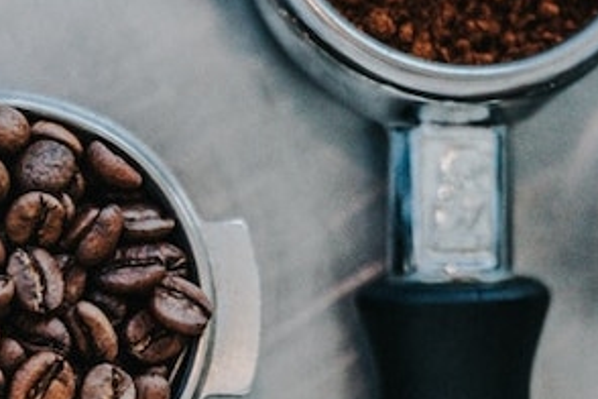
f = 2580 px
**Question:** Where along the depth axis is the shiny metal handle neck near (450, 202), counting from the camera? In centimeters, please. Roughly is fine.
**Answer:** 40 cm.

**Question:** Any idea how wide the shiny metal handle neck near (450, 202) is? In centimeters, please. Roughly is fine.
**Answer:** 2 cm.

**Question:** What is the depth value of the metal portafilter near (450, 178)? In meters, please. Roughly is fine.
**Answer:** 0.40 m.

